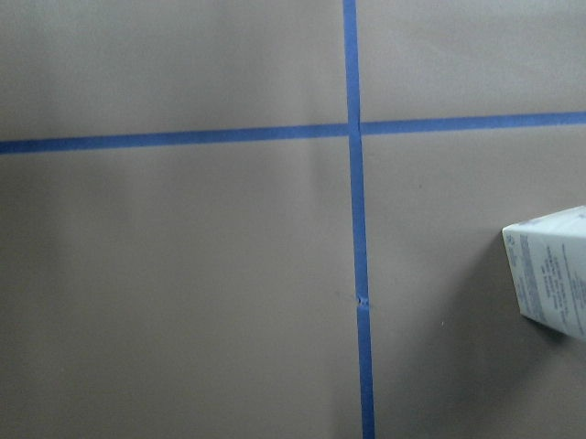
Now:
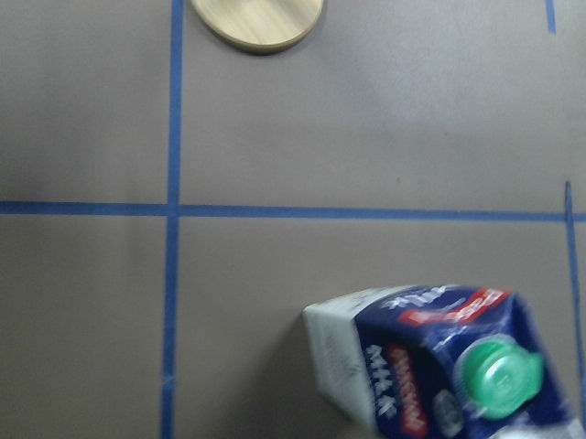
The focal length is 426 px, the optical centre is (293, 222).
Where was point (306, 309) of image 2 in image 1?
[505, 230]
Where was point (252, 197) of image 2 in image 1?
[439, 107]
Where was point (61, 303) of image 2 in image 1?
[256, 229]
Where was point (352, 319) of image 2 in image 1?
out of view
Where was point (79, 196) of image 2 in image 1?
[261, 120]
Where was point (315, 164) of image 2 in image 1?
[511, 62]
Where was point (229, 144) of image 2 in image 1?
[411, 48]
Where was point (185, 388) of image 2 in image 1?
[379, 311]
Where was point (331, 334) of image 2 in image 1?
[557, 254]
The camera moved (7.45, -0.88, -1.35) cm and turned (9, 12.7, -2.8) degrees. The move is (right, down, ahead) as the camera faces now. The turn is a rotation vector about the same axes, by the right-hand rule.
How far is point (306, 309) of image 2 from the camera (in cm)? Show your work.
Same point in image 1: (505, 230)
Lens distortion: small
Without the rotation = (505, 230) rotated by (-9, -12.7, 2.8) degrees = (397, 302)
Disparity in x = 397 - 306 = 91 px
Pixels from centre = 397 - 293 = 104 px
Depth = (focal length * move right - pixels from centre * move ahead) / disparity = (426 * 7.45 - 104 * (-1.35)) / 91 = (3173.7 - (-140.4)) / 91 = 3314.1 / 91 = 36.4 cm
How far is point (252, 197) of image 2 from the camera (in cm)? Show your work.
Same point in image 1: (439, 107)
Lens distortion: small
Without the rotation = (439, 107) rotated by (-9, -12.7, 2.8) degrees = (340, 185)
Disparity in x = 340 - 252 = 88 px
Pixels from centre = 340 - 293 = 47 px
Depth = (focal length * move right - pixels from centre * move ahead) / disparity = (426 * 7.45 - 47 * (-1.35)) / 88 = (3173.7 - (-63.45)) / 88 = 3237.15 / 88 = 36.8 cm
